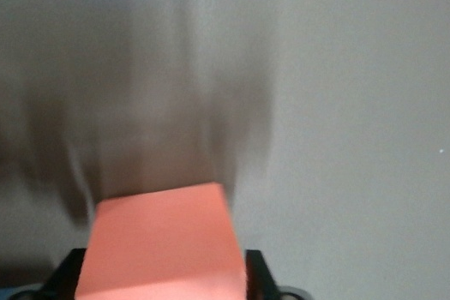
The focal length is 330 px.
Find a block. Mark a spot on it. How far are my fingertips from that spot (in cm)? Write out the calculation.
Where the fingertips would meet: at (166, 274), depth ≈ 16.4 cm
Block: at (162, 269), depth ≈ 11.9 cm
Ahead = object depth - fingertip depth = 11.9 - 16.4 = -4.5 cm
Right of the fingertips ≈ 0.2 cm
Down from the fingertips ≈ -1.9 cm
Total distance = sqrt(ahead^2 + right^2 + down^2) = sqrt((-4.5)^2 + 0.2^2 + (-1.9)^2) = 4.9 cm
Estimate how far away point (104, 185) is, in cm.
16.5
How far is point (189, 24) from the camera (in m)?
0.14
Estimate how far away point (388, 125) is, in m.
0.17
